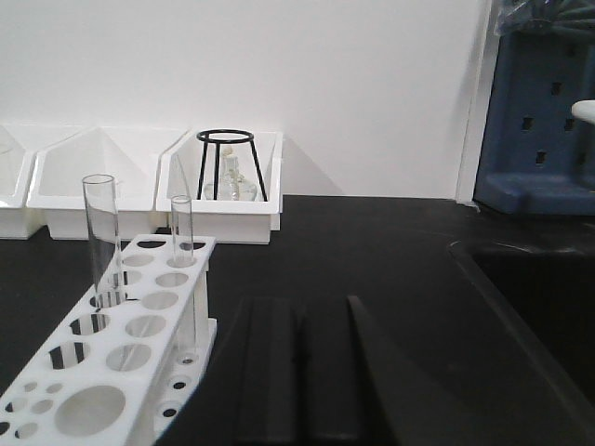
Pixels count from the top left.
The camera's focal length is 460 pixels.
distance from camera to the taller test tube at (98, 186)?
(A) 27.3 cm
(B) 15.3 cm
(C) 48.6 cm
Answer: A
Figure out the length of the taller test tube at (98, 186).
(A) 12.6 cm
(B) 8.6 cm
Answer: B
